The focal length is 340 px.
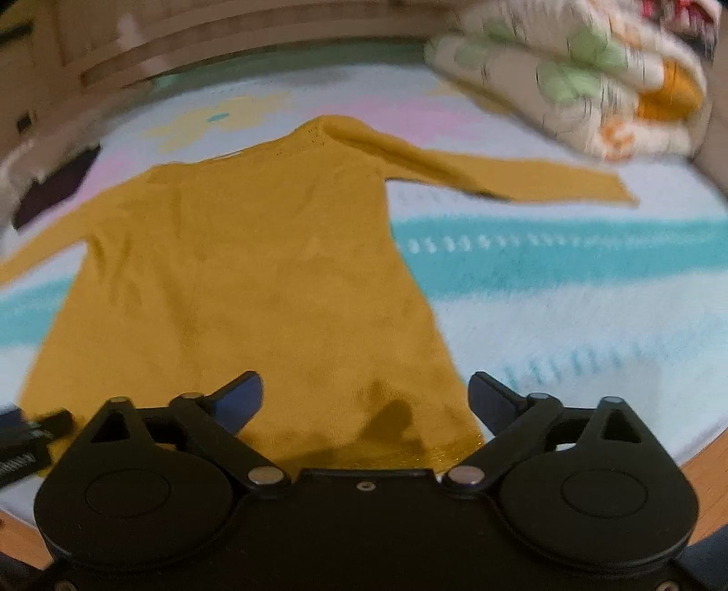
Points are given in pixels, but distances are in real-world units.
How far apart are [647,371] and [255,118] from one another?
2.231 feet

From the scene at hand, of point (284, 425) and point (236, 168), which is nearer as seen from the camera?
point (284, 425)

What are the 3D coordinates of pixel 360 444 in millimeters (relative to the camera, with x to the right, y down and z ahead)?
(-5, 86, 189)

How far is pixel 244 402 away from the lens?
0.114 metres

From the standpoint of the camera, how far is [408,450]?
0.186 m

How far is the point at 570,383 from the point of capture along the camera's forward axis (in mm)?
208

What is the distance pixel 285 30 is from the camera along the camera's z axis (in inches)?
34.17

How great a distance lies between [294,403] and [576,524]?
0.188 meters

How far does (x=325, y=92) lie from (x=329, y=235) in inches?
19.09

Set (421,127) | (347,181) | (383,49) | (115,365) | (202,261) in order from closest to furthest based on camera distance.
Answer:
(115,365) < (202,261) < (347,181) < (421,127) < (383,49)

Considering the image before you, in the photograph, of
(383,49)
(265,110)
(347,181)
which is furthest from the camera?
(383,49)

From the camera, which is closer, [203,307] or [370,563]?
[370,563]

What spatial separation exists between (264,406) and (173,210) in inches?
11.62

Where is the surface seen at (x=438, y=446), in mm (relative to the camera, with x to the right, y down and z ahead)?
(42, 87, 186)

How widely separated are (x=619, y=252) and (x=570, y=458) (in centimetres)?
34.0

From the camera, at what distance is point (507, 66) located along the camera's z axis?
47.5cm

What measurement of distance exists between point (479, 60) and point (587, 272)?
52.7 cm

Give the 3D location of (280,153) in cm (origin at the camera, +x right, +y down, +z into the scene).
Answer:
(-11.9, -19.8, 41.9)

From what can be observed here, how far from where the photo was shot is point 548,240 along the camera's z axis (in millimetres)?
301

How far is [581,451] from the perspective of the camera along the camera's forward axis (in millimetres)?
56

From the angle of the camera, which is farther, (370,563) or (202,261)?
(202,261)

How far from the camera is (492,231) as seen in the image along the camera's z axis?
0.311m

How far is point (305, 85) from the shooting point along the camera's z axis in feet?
2.157
